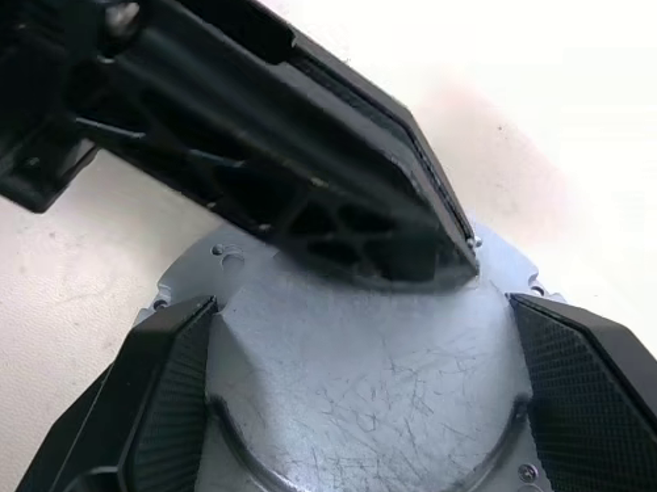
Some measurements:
What is the distance between the camera and point <209, 134>? -> 0.069 m
What is the distance between the camera and point <242, 59>? -> 0.068 m
What is the distance between the camera and point <488, 427>? -> 0.087 m
What is the distance between the camera and point <264, 491>? -> 0.081 m
What is the distance between the camera and point <42, 454>? -> 0.059 m
